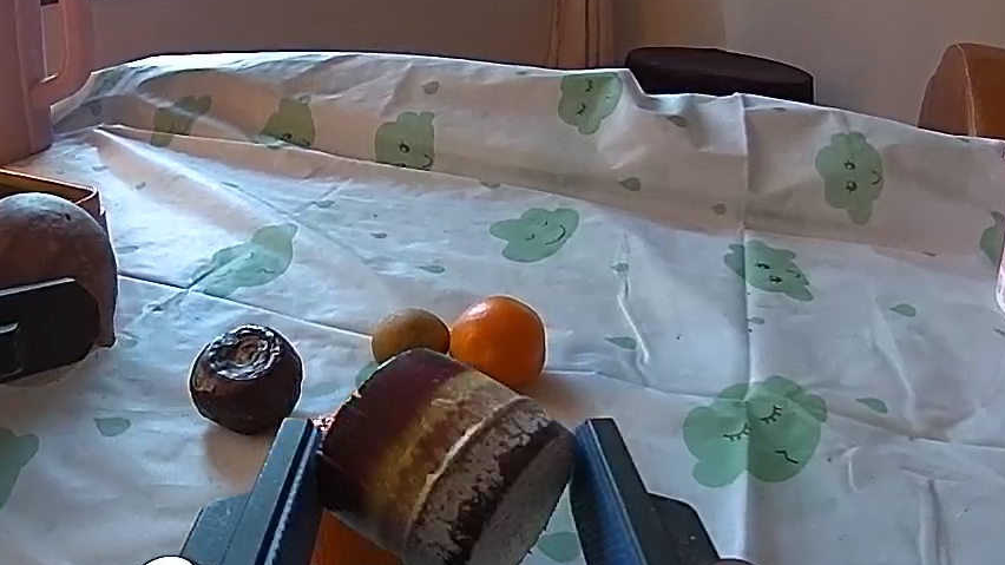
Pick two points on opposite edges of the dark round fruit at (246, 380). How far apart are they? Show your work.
Actual span ≈ 3.7 cm
Edge pixels: (208, 419), (287, 340)
Span in the image = √((287 − 208)² + (419 − 340)²) = 112 px
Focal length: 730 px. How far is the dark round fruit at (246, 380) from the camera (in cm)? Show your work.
Depth = focal length × actual span ÷ span in the image = 730 × 3.7 ÷ 112 = 24.1 cm
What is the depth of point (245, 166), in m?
0.468
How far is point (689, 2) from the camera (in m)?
2.400
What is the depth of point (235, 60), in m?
0.558
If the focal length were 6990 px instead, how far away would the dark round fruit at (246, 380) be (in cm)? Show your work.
Depth = focal length × actual span ÷ span in the image = 6990 × 3.7 ÷ 112 = 230.9 cm
